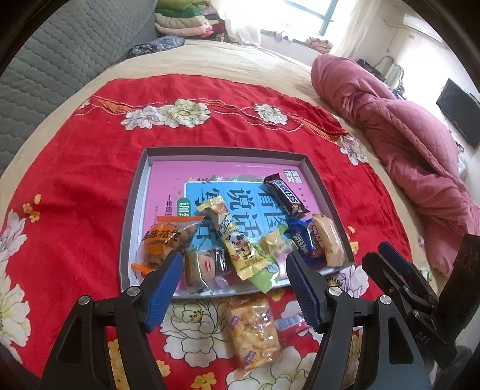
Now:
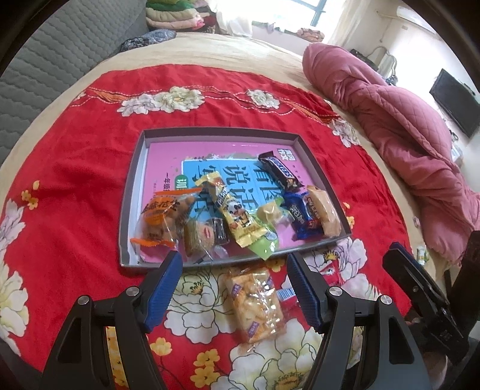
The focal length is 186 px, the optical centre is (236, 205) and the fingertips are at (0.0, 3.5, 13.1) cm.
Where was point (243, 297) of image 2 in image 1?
[242, 328]
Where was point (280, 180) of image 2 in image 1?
[285, 206]
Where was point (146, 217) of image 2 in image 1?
[147, 245]
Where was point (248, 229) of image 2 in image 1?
[250, 261]
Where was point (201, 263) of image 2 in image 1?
[201, 294]
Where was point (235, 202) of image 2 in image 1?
[238, 232]
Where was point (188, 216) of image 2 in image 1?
[189, 245]
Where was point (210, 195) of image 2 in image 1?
[212, 222]
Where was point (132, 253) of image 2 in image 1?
[133, 279]
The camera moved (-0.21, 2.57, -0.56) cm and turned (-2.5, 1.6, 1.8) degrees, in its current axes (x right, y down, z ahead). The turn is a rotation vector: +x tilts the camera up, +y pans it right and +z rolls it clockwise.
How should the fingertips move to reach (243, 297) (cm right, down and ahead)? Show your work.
In image 1: (242, 328)
Lens distortion: too large to triangulate
Depth ≈ 17.0 cm
Right of the camera ≈ 0.8 cm
Down from the camera ≈ 9.3 cm
Offset = (right, down, depth) - fingertips = (0.8, 9.3, 17.0) - (0.0, 3.5, 13.1) = (0.8, 5.8, 3.9) cm
Between the fingers? no
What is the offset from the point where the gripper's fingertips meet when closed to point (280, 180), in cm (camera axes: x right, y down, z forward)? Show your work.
In image 1: (285, 206)
Lens distortion: small
Corrected for the turn = (285, 206) rotated by (2.5, -1.6, -1.8) degrees = (279, 196)
Disparity in y = 196 - 180 = 16 px
Pixels from centre = 196 - 205 = -9 px
Depth = (focal length · move down - pixels from centre · move ahead) / disparity = (186 · 2.57 - (-9) · (-0.56)) / 16 = (478.02 - 5.04) / 16 = 472.98 / 16 = 29.6 cm
Right of the camera ≈ 7.3 cm
Down from the camera ≈ -4.1 cm
Offset = (right, down, depth) - fingertips = (7.3, -4.1, 29.6) - (0.0, 3.5, 13.1) = (7.3, -7.6, 16.5) cm
Between the fingers? no
